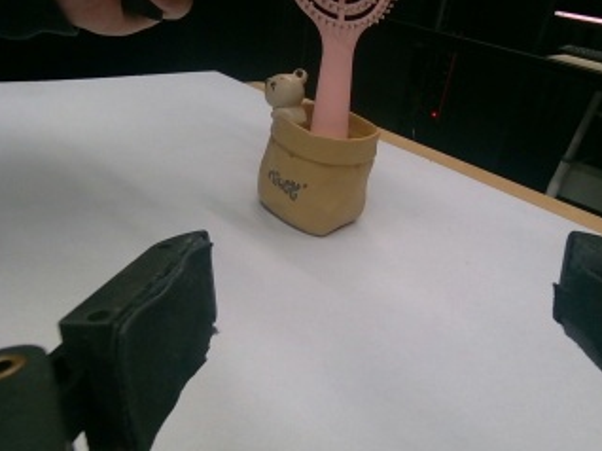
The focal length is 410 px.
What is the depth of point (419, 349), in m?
0.23
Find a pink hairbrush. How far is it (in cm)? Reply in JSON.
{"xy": [341, 16], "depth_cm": 26.0}
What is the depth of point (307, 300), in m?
0.24
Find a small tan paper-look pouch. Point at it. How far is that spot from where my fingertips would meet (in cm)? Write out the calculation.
Where the fingertips would meet: pixel (383, 247), depth ≈ 11.2 cm
Small tan paper-look pouch: pixel (315, 167), depth ≈ 27.7 cm
Ahead = object depth − fingertip depth = 27.7 − 11.2 = 16.5 cm
Right of the fingertips ≈ -3.3 cm
Down from the fingertips ≈ -4.4 cm
Straight-line distance = √(ahead² + right² + down²) = √(16.5² + (-3.3)² + (-4.4)²) = 17.4 cm
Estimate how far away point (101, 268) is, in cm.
23.7
